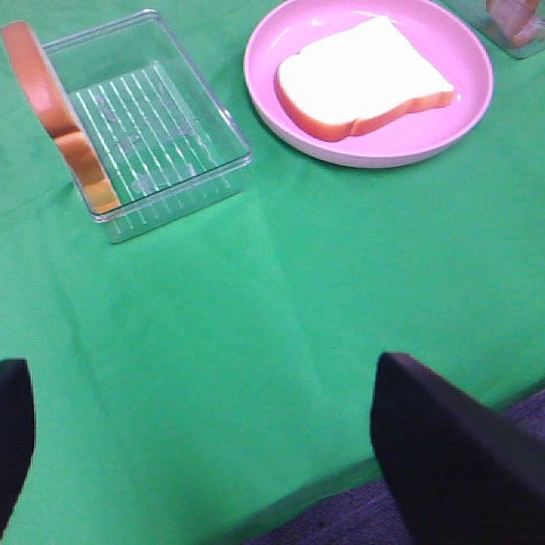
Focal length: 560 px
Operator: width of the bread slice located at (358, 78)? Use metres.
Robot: 0.133 metres.
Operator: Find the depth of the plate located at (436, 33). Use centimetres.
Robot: 52.6 centimetres.
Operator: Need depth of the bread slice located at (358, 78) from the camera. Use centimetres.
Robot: 49.0 centimetres.
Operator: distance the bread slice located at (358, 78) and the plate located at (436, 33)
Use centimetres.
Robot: 10.5 centimetres.
